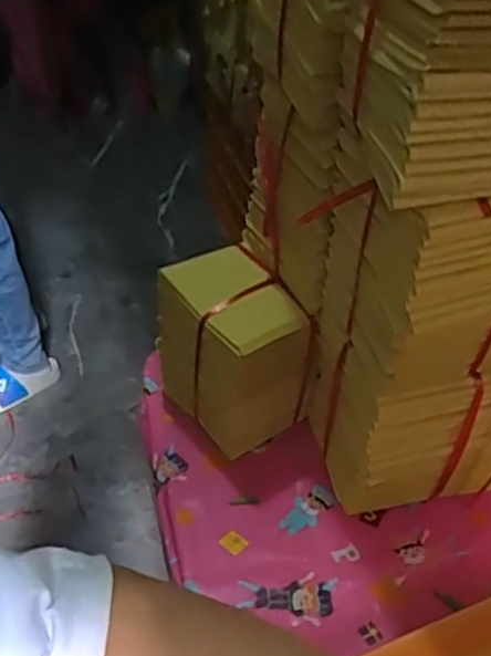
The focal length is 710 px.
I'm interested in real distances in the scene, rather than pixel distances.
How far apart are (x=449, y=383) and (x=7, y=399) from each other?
1420 millimetres

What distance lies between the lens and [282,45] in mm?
504

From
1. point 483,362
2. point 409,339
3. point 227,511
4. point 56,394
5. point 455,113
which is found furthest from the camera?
point 56,394

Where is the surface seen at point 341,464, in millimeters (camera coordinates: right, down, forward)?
(81, 116, 591)

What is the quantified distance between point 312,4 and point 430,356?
229 mm

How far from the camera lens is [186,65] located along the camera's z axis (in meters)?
2.452

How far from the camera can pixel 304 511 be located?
0.601 meters

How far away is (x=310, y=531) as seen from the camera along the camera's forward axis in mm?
587

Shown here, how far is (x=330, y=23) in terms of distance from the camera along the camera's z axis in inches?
18.00

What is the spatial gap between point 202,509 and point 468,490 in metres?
0.235

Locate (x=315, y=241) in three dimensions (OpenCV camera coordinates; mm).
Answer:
(53, -63, 550)

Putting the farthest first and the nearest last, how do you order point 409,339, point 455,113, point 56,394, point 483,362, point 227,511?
point 56,394 > point 227,511 > point 483,362 > point 409,339 > point 455,113

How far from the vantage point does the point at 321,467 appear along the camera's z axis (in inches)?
24.89

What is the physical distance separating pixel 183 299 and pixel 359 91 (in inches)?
10.51

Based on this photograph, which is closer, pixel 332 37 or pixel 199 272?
pixel 332 37

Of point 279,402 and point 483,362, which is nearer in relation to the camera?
point 483,362

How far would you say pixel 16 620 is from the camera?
24.7cm

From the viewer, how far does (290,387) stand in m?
0.618

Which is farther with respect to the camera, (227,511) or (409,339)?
(227,511)

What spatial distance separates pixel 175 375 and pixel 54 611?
1.402 ft

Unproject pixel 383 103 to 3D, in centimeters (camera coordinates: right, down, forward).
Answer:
(7.4, -11.8, 39.7)

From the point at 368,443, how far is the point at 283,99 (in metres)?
0.259

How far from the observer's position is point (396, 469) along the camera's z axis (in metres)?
0.557
